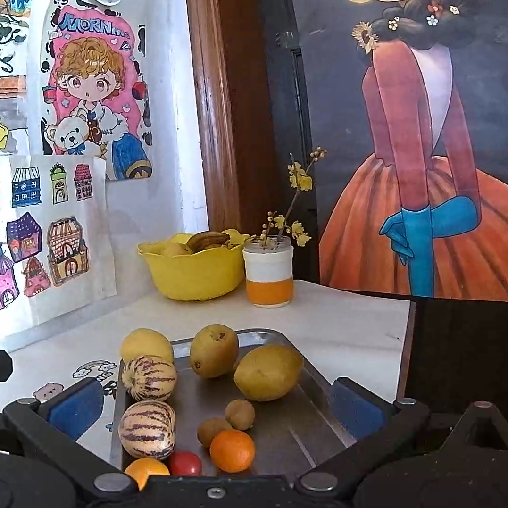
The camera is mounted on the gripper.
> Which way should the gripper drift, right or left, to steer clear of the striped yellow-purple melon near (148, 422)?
right
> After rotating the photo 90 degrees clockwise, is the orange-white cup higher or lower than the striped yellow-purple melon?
lower
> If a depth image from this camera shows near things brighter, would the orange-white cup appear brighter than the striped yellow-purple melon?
no
